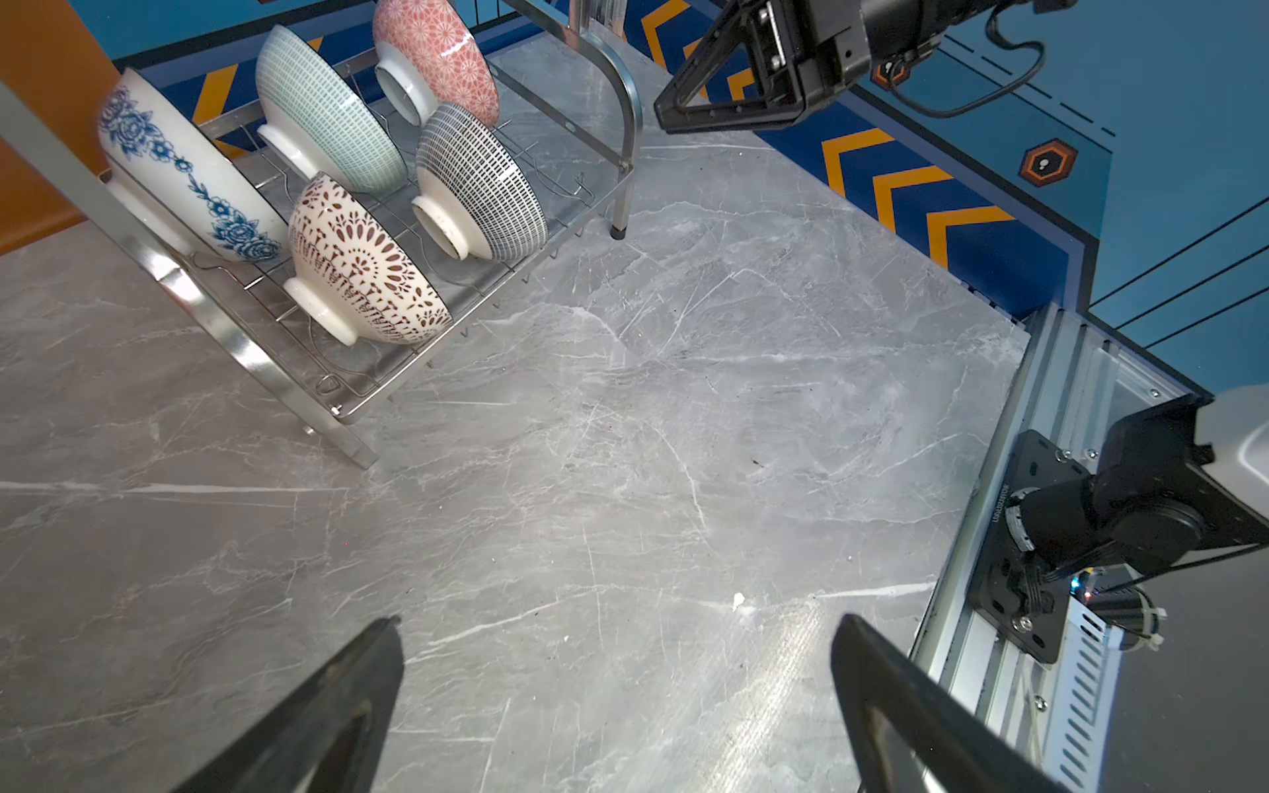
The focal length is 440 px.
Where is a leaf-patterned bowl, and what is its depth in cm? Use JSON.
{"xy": [359, 285], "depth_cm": 25.6}
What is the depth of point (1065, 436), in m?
0.460
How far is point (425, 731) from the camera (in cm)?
26.5
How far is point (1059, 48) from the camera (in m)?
0.435
